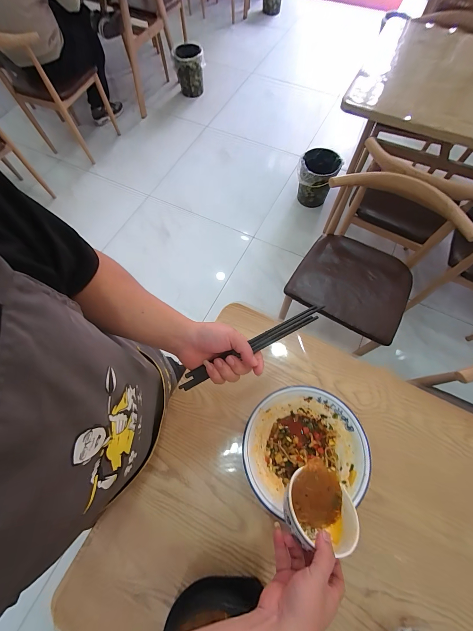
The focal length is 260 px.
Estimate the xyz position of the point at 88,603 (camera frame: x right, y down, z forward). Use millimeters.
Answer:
(-263, 511, 467)

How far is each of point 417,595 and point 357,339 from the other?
90.0 cm

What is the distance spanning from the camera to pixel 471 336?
1284mm

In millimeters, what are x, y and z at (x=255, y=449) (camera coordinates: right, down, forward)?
(37, 260, 510)

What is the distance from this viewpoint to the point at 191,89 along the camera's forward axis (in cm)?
206.8

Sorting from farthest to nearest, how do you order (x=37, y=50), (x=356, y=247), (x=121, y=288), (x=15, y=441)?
(x=37, y=50) → (x=356, y=247) → (x=121, y=288) → (x=15, y=441)

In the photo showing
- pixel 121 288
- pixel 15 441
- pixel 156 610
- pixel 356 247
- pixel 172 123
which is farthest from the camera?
pixel 172 123

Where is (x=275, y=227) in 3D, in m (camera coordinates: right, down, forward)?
(0.266, -0.602, 1.801)

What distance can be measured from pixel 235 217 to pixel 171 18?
1470 mm

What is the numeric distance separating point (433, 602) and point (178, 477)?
0.496 m

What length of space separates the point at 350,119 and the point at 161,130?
1.460 meters

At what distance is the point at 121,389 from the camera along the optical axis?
1.034 feet

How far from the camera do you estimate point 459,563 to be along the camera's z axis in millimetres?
475

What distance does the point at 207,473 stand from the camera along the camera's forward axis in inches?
21.34

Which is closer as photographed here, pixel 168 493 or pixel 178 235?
pixel 168 493

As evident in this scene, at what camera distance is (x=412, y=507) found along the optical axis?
0.507 meters

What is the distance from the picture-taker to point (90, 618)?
0.458 meters

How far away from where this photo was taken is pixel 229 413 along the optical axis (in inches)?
23.25

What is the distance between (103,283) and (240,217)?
6.507 feet

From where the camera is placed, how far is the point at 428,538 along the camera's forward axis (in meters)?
0.489

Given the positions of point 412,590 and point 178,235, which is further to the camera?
point 178,235

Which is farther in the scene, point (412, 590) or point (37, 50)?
point (37, 50)

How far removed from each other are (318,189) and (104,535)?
1.766 metres
